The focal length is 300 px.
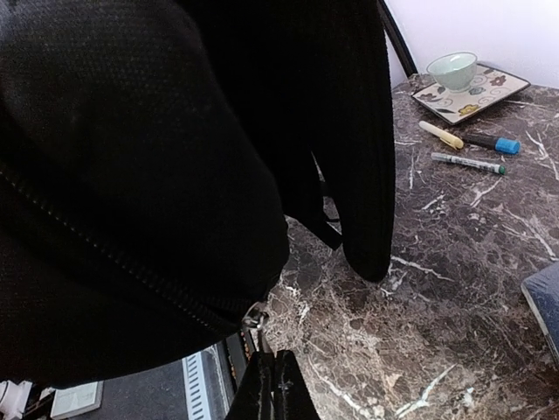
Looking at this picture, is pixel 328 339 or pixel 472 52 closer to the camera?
pixel 328 339

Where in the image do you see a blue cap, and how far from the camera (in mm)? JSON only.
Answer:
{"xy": [509, 146], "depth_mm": 337}

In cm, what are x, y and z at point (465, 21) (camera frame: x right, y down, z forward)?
(44.2, -43.1, 48.9)

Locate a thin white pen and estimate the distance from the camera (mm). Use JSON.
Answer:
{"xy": [469, 163], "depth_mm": 378}

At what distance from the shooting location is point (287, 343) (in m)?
0.35

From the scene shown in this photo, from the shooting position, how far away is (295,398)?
0.211 ft

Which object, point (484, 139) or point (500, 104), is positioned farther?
point (500, 104)

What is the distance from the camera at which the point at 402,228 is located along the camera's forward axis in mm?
384

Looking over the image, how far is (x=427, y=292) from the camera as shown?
0.962ft

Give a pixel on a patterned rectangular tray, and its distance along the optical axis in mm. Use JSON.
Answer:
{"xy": [493, 87], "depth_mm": 461}

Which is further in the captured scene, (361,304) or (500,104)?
(500,104)

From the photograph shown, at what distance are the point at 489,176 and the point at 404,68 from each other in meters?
0.59

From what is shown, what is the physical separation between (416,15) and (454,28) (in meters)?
0.12

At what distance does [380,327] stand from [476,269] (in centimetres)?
12.6

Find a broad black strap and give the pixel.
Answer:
(367, 175)

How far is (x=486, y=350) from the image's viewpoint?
0.674ft

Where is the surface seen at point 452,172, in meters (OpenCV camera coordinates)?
(0.277, -0.058, 0.399)

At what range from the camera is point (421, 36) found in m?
0.66

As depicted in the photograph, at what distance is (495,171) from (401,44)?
0.59 metres

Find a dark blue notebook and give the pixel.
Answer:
(546,302)

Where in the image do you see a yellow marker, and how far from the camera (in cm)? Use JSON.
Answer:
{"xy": [441, 135], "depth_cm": 45.2}

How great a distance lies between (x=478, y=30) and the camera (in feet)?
1.55

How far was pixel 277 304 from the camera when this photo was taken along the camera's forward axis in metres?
0.41
